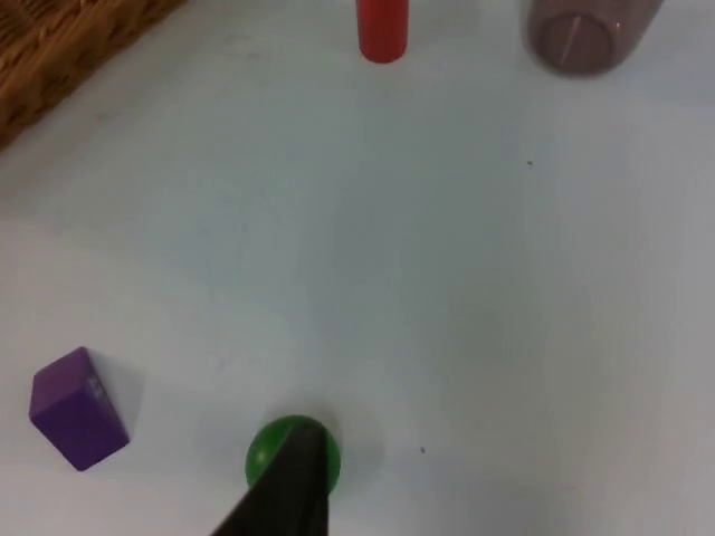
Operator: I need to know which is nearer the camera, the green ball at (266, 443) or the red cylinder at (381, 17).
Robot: the green ball
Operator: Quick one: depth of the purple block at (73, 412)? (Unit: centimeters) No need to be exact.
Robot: 33 centimeters
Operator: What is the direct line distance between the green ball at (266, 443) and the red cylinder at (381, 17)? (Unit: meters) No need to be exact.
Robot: 0.23 meters
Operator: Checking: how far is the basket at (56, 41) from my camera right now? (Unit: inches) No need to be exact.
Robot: 14 inches
